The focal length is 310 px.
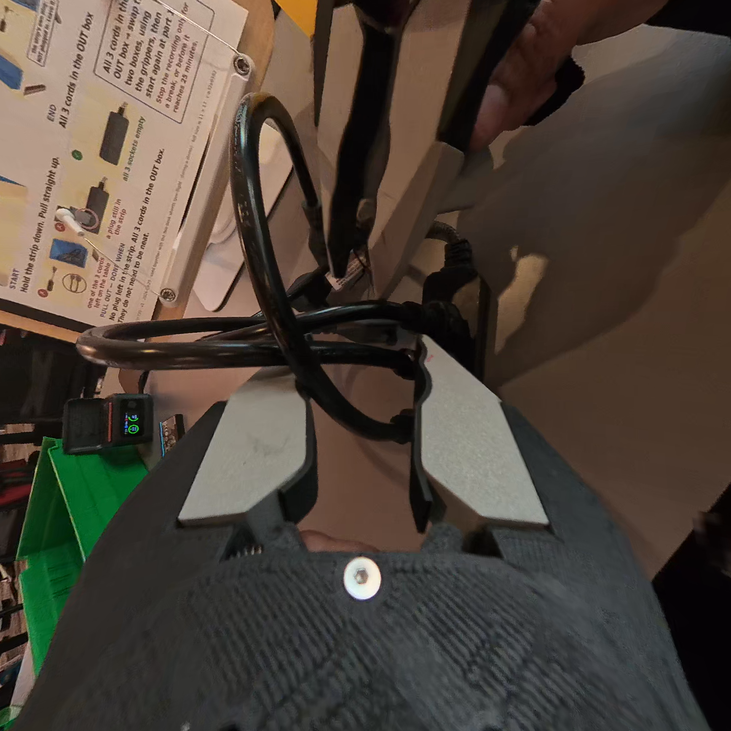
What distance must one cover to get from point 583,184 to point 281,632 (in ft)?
0.800

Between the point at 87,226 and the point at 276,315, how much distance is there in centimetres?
28.1

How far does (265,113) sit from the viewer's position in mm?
113

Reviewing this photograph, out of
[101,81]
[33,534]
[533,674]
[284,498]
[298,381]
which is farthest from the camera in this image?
[33,534]

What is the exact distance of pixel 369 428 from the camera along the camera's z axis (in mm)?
114

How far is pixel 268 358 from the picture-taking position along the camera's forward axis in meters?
0.097

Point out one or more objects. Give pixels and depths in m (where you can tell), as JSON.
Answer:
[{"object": "black power cords", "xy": [254, 221]}, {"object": "instruction board", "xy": [118, 158], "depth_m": 0.244}]

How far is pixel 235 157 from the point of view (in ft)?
0.299

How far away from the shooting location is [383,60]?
11.8 cm

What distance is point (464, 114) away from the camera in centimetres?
9.3

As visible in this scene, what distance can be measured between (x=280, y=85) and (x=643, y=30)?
34.8 centimetres

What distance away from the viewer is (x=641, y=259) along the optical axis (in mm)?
163

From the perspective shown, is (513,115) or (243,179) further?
(513,115)

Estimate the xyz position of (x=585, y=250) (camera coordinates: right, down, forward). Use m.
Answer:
(0.127, -0.066, 0.177)

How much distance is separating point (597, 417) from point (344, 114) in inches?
7.62

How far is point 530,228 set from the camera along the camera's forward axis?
0.639 ft

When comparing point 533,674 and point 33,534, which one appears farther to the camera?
point 33,534

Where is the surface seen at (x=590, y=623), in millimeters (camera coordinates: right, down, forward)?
(35, 40, 47)
